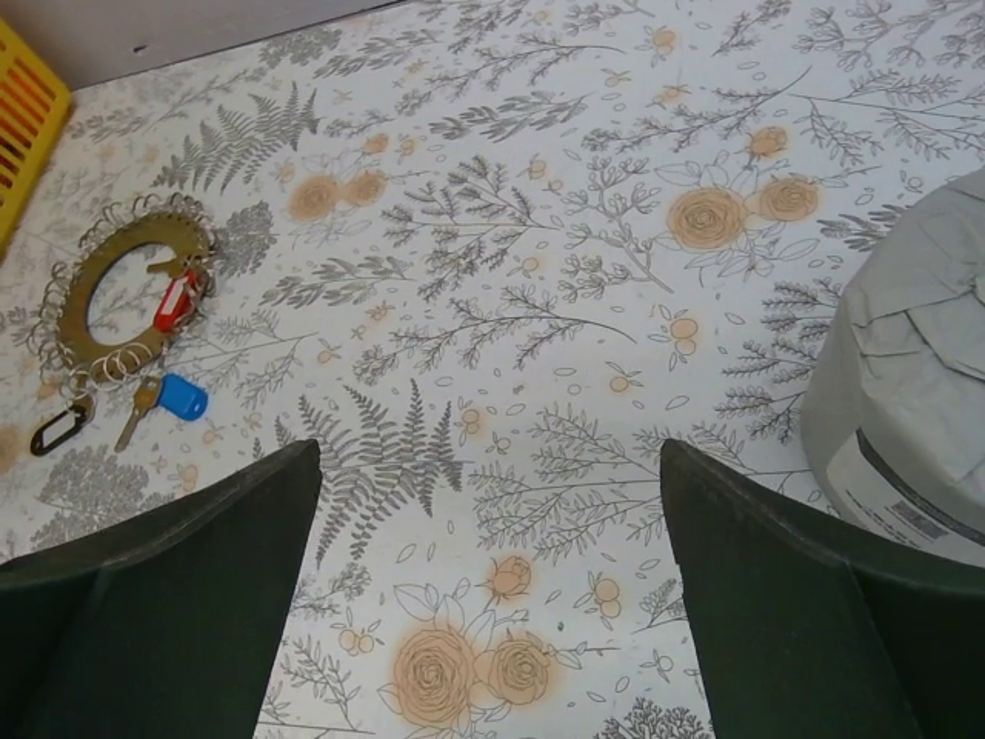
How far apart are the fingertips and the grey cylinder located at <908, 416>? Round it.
11 centimetres

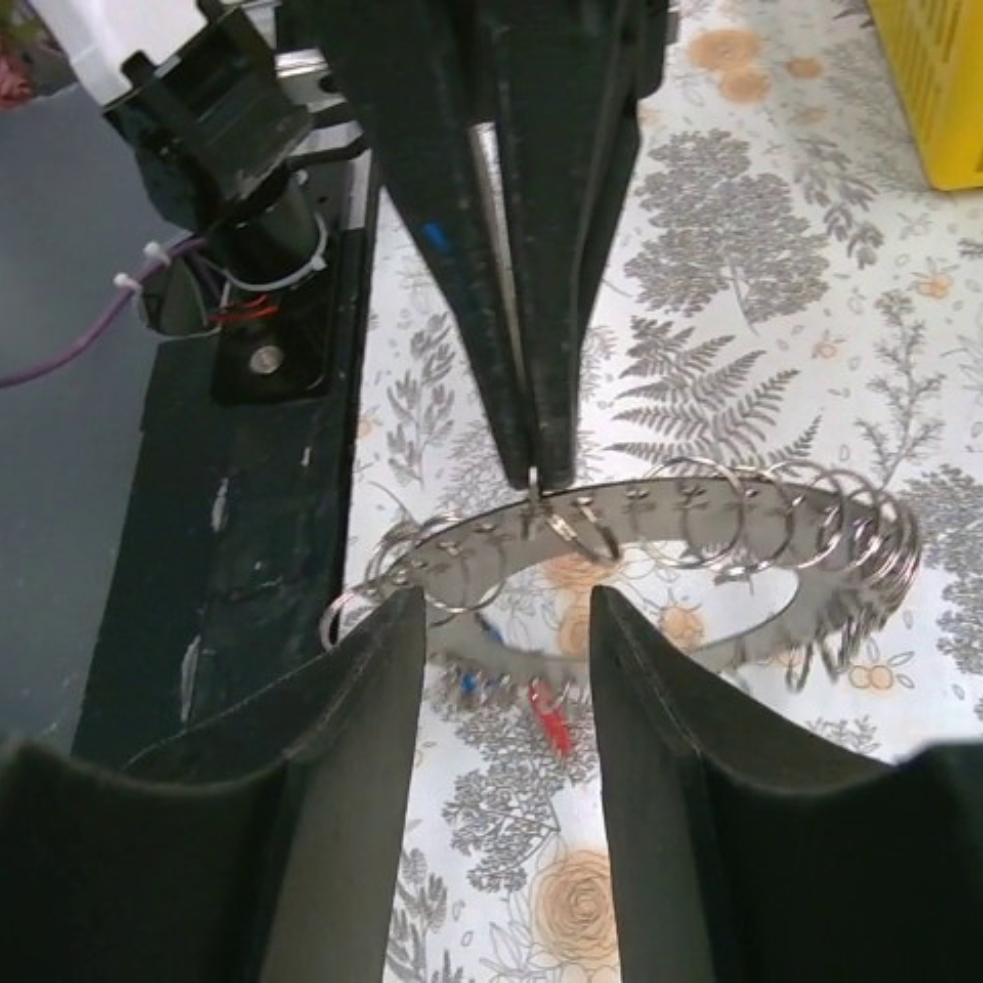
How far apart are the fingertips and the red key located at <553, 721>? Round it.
20 centimetres

